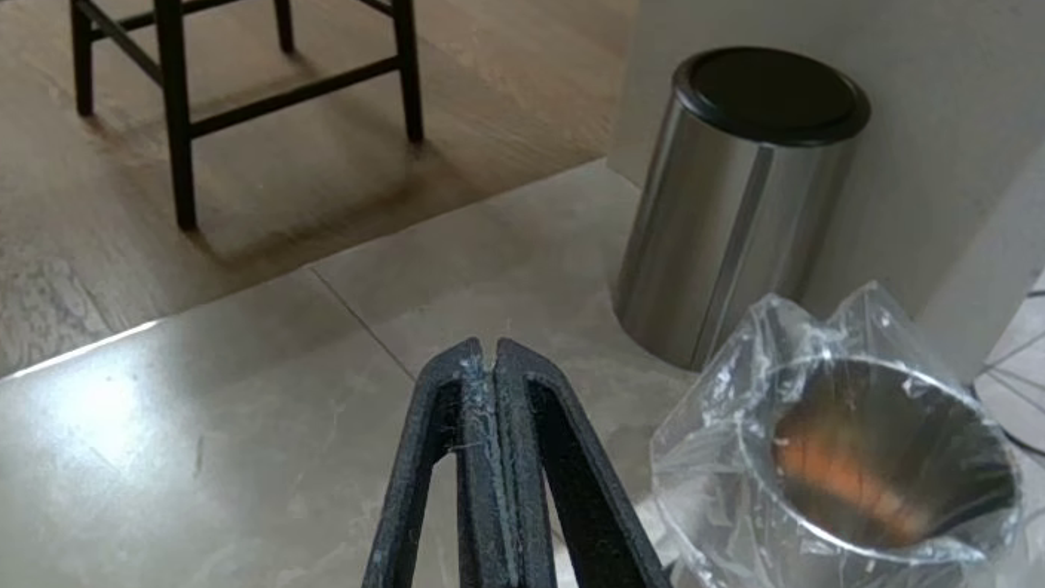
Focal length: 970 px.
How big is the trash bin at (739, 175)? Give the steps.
Actual span: about 37.2 cm
Opposite edges: (666, 359), (789, 52)
Span in the image = sqrt((789 - 666)^2 + (359 - 52)^2) = 331 px
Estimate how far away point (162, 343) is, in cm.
121.5
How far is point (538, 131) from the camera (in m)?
1.62
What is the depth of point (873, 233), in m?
1.15
